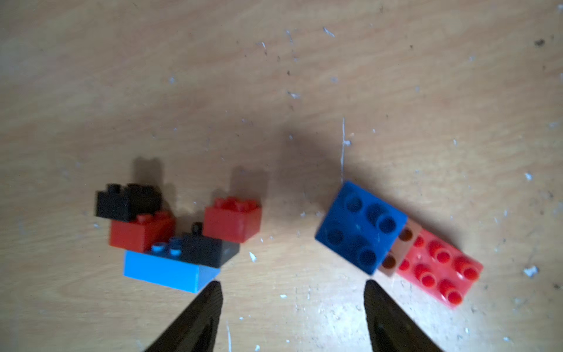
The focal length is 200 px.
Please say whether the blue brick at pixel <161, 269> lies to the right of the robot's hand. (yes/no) No
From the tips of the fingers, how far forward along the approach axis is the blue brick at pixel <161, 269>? Close to 3 cm.
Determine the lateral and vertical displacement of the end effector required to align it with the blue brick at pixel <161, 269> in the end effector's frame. You'd move 9 cm left and 3 cm down.
